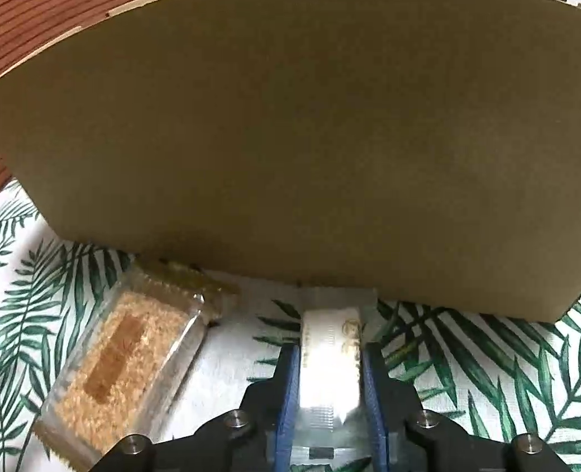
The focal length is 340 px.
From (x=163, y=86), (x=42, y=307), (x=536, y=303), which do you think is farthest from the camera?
(x=42, y=307)

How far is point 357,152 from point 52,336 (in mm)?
182

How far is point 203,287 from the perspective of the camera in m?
0.14

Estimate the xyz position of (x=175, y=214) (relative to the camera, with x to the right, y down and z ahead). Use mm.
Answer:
(-48, -9, 138)

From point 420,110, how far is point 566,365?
123 mm

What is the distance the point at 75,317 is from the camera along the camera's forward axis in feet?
0.53

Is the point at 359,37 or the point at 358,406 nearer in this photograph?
the point at 359,37

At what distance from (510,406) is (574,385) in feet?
0.11

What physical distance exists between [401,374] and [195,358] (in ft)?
0.28

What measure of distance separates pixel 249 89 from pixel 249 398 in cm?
8.3

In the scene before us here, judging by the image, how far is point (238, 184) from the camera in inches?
4.42

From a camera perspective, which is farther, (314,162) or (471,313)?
(471,313)

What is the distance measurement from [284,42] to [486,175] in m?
0.06

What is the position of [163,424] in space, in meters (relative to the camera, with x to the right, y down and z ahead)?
(-0.053, 0.073, 0.116)

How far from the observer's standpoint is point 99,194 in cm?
14.5

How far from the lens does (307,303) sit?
141 mm

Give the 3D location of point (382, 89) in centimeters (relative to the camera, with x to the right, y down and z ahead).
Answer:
(2.0, -3.4, 7.2)

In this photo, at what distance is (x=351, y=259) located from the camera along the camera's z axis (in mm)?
126

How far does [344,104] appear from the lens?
0.08m

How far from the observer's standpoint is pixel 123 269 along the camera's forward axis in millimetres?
178

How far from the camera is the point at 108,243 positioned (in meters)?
0.18

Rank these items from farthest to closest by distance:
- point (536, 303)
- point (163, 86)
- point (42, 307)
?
point (42, 307) → point (536, 303) → point (163, 86)

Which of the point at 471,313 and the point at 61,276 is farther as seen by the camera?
the point at 61,276
